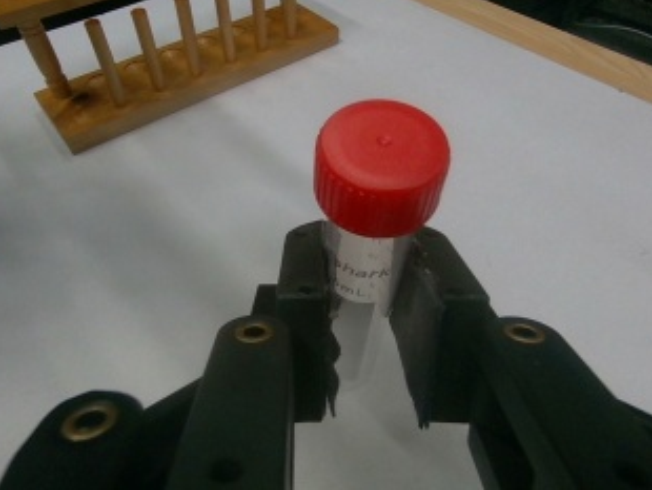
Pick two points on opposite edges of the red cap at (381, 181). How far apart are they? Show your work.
Real span ≈ 1.9 cm
Edges: (381, 101), (381, 236)
Span in pixels = 236 − 101 = 135 px
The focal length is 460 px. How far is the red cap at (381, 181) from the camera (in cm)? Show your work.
Distance from the camera = focal length × real span / span in pixels = 460 × 1.9 / 135 = 6.5 cm
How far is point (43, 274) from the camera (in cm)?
25.0
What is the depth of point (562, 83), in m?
0.36
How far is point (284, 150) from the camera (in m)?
0.32
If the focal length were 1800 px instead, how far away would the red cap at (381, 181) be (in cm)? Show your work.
Distance from the camera = focal length × real span / span in pixels = 1800 × 1.9 / 135 = 25.3 cm
